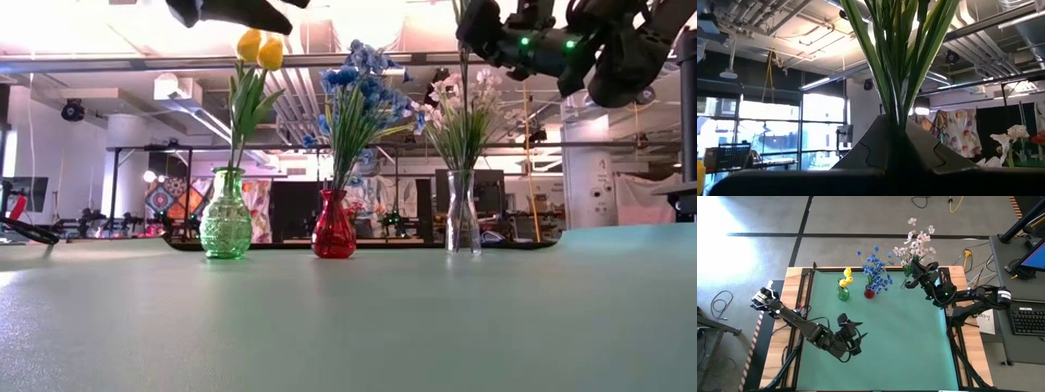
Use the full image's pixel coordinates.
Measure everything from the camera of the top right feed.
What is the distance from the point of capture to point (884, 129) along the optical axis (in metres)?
0.088

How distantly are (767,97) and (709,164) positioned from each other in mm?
1664

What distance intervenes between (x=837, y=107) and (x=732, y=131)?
87.49 inches

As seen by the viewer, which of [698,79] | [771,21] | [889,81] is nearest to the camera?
[889,81]

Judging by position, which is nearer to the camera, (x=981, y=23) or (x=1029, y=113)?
(x=981, y=23)

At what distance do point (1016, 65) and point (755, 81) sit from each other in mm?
5938

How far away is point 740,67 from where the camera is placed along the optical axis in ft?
14.328

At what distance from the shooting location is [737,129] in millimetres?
4105

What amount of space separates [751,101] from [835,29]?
7.508ft

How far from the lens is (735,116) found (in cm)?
413.3

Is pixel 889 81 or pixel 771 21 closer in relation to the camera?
pixel 889 81

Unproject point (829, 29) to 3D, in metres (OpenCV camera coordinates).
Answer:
(-0.729, -1.202, 3.744)

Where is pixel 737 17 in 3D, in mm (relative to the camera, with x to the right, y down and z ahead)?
(-1758, -1072, 2820)

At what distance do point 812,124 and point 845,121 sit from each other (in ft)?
2.516

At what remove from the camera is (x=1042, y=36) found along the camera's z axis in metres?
3.625

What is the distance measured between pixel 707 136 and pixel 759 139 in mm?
836

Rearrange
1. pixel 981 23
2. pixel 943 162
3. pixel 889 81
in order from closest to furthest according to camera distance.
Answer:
pixel 943 162 → pixel 889 81 → pixel 981 23

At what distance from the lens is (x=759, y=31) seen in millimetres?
3157

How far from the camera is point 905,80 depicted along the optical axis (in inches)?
3.70

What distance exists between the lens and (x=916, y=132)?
84 millimetres

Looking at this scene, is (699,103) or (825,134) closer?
(699,103)

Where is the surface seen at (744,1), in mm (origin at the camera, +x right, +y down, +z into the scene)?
(-1511, -1151, 2541)

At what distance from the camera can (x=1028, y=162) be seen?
2421 mm
